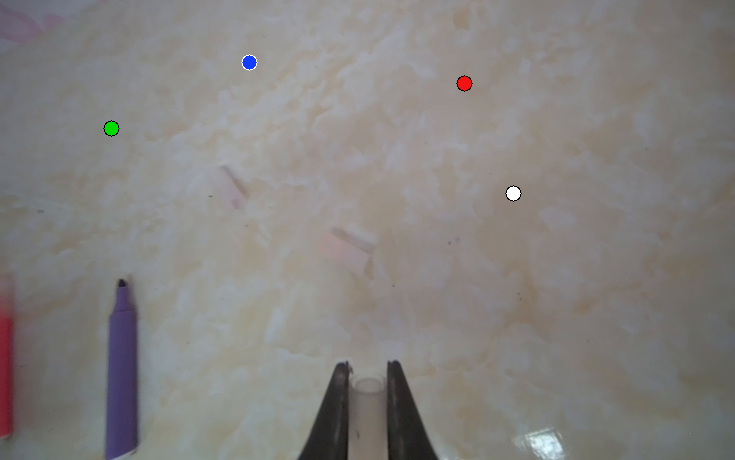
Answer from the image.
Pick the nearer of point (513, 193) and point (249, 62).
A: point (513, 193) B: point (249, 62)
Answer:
A
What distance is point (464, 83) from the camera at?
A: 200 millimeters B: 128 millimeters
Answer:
A
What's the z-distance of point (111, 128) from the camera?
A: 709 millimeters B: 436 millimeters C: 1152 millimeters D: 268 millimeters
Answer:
D
